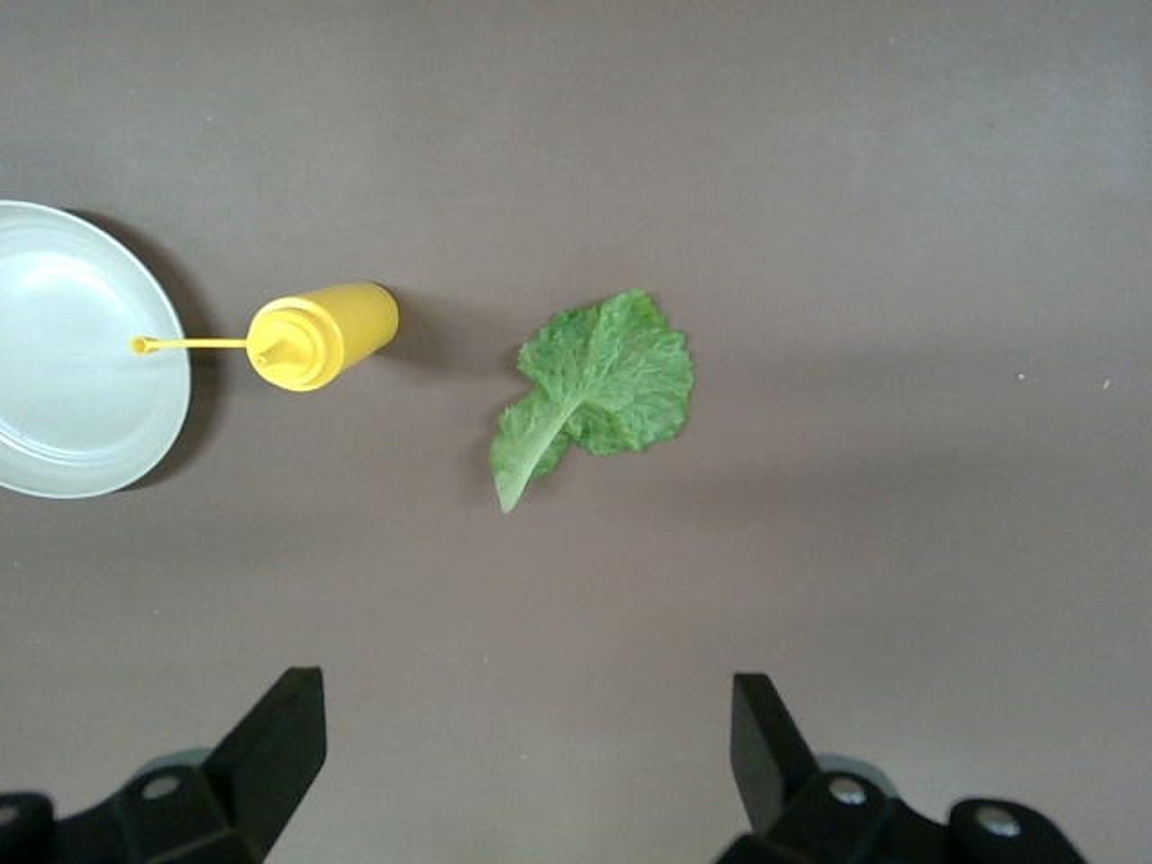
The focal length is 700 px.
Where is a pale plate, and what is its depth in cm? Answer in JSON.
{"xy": [94, 413], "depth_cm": 48.9}
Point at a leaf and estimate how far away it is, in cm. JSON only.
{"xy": [609, 369], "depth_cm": 47.9}
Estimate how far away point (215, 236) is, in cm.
46.9
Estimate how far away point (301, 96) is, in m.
0.45
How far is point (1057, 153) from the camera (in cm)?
46.4
